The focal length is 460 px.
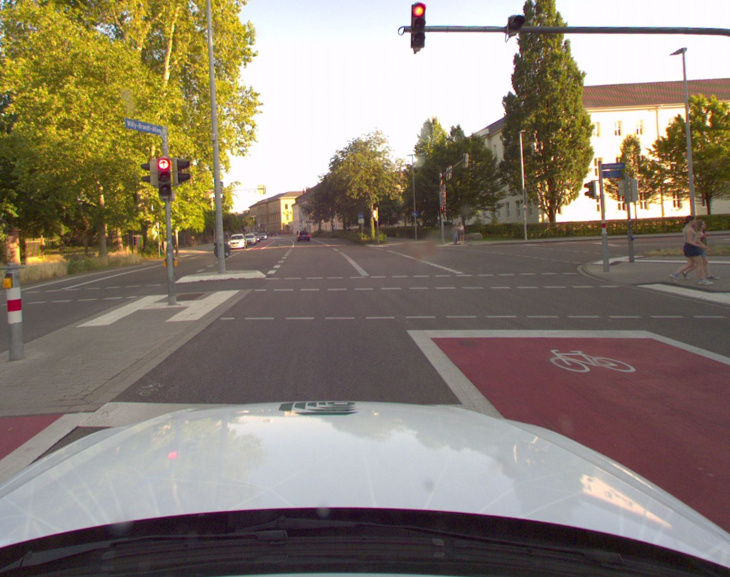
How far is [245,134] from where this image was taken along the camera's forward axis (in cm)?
3872

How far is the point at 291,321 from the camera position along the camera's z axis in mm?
7787

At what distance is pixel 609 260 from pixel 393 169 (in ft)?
85.4

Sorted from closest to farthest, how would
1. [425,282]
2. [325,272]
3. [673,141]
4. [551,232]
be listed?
[425,282], [325,272], [551,232], [673,141]

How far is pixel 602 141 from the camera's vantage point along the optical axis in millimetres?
53216

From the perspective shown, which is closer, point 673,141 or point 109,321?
point 109,321

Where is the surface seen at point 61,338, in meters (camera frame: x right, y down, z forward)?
(-4.78, 0.78, 6.94)

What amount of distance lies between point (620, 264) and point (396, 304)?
1216 centimetres

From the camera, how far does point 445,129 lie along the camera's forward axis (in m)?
53.7

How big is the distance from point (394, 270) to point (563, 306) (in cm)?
837

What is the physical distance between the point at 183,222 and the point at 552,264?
31.2m

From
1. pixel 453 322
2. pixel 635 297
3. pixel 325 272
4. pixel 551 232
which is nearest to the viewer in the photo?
pixel 453 322

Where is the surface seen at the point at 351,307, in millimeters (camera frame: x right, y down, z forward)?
(-316, 343, 9309)

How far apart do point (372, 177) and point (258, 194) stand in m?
10.3

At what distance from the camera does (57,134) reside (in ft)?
72.8

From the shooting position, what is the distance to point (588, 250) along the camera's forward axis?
2538 centimetres

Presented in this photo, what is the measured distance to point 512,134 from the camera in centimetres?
4314

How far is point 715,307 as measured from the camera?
31.5 feet

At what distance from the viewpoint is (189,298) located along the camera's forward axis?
35.5 feet

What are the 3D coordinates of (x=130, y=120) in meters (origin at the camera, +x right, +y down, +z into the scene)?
(-4.73, -3.30, 8.52)

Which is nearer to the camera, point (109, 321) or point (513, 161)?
point (109, 321)

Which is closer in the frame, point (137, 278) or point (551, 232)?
point (137, 278)

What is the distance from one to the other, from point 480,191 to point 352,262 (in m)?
27.0
